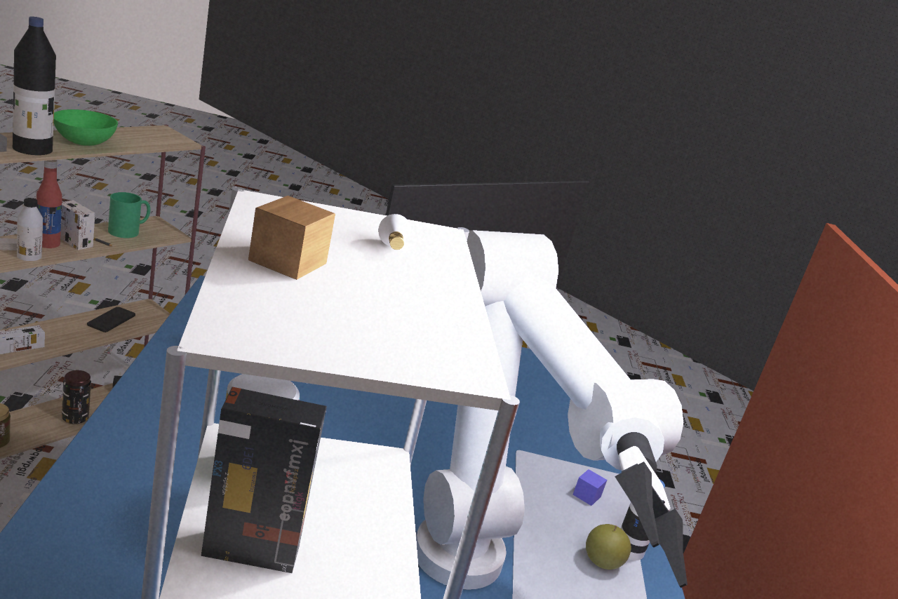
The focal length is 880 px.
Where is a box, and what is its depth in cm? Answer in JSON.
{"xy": [262, 479], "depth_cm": 79.2}
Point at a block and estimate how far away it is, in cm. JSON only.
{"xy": [291, 236], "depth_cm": 72.9}
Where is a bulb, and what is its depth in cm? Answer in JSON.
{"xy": [394, 231], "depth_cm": 83.1}
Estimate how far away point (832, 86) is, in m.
3.370
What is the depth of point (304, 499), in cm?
80.0
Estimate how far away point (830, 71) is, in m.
3.365
